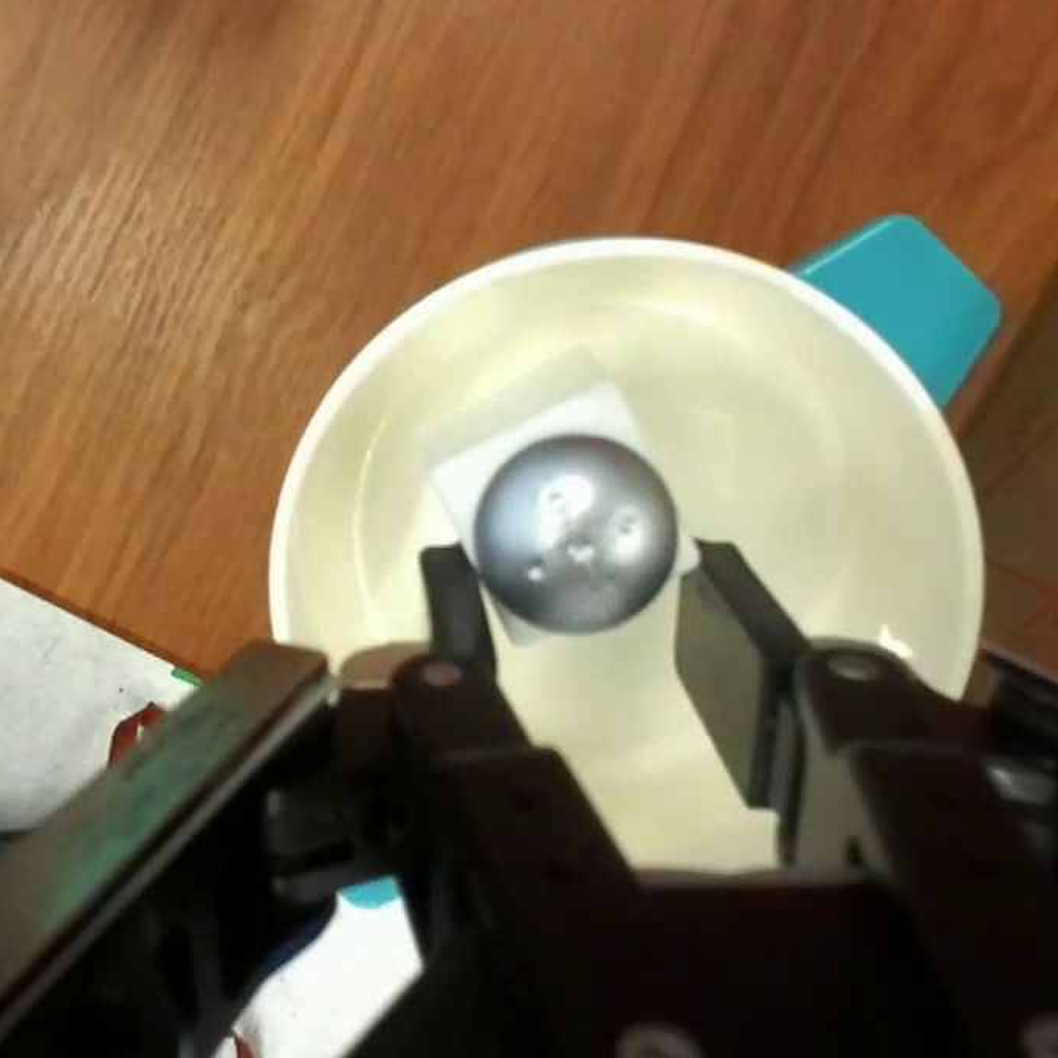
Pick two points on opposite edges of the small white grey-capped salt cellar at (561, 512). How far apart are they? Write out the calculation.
Physical size ≈ 2.8 cm
Edge pixels: (524, 450), (626, 620)
Apparent size = √((626 - 524)² + (620 - 450)²) = 198 px
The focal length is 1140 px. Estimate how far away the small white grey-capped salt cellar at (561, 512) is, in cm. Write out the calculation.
Distance = focal length · physical size / apparent size = 1140 · 2.8 / 198 = 16.1 cm
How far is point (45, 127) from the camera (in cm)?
25.6
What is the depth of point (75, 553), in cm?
27.3
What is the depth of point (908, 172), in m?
0.243
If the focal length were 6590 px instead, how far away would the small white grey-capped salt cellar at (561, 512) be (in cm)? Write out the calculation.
Distance = focal length · physical size / apparent size = 6590 · 2.8 / 198 = 93.2 cm
